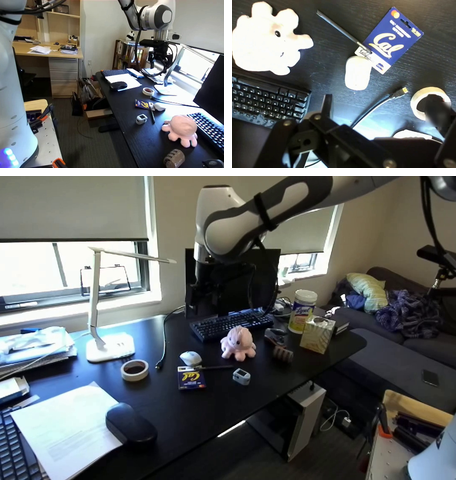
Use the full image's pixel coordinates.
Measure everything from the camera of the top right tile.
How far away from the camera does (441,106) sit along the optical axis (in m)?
0.134

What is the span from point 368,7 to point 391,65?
0.472 ft

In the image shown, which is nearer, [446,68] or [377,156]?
[377,156]

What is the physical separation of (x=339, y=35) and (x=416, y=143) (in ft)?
1.131

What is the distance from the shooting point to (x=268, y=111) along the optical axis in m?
0.486

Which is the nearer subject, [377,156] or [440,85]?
[377,156]

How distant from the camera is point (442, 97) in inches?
17.27

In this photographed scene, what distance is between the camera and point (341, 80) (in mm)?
458

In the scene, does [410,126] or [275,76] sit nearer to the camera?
[275,76]

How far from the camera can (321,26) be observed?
1.300 feet

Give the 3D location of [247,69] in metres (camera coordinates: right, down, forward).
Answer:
(-0.195, -0.030, 0.352)

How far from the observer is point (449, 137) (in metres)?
0.088

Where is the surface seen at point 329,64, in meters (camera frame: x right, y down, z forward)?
(-0.037, -0.050, 0.439)

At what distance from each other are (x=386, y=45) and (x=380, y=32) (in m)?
0.032

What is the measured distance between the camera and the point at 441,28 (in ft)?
1.216

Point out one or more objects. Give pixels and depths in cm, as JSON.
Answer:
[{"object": "smooth white computer mouse", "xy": [358, 73], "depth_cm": 41.1}, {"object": "blue-and-white card", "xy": [388, 42], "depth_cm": 39.4}, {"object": "slim dark pen", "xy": [343, 30], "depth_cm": 39.0}]

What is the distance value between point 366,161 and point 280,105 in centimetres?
44.2

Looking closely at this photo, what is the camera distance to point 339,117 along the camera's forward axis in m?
0.521
